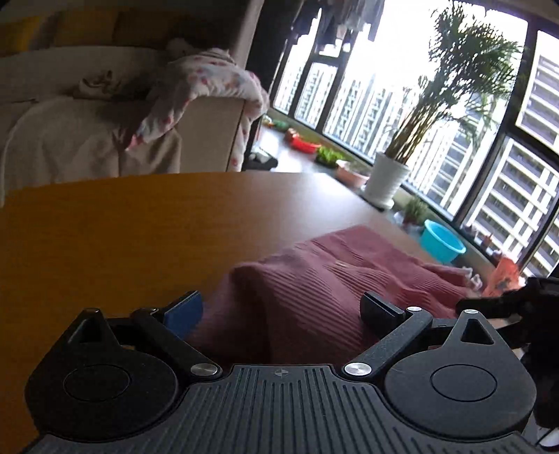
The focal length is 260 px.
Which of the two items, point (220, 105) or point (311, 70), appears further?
point (311, 70)

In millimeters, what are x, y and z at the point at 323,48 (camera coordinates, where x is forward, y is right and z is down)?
(2608, 516, -2235)

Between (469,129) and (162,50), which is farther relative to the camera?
(469,129)

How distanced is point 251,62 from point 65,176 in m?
1.00

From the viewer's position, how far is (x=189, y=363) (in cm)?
6.5

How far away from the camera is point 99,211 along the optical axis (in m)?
0.24

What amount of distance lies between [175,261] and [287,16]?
144.4cm

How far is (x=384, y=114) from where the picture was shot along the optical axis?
7.550ft

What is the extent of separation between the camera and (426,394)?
46 mm

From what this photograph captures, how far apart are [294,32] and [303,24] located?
0.13 meters

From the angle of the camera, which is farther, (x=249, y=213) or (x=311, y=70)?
(x=311, y=70)

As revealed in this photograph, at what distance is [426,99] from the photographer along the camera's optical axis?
1634mm

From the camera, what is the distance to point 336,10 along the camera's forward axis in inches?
65.29

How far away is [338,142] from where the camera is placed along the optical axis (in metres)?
2.77

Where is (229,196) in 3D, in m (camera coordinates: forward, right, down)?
(0.349, -0.070, -0.047)

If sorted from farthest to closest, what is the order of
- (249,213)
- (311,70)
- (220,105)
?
1. (311,70)
2. (220,105)
3. (249,213)

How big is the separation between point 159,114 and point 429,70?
2096 mm

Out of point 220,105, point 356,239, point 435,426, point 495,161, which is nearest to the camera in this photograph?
point 435,426

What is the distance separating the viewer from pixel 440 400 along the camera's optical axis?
0.143ft

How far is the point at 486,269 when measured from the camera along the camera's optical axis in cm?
150.0

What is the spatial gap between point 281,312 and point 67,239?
0.702 ft

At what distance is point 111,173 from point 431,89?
2149 millimetres

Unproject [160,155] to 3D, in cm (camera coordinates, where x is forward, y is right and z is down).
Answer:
(76.4, -39.2, -24.7)
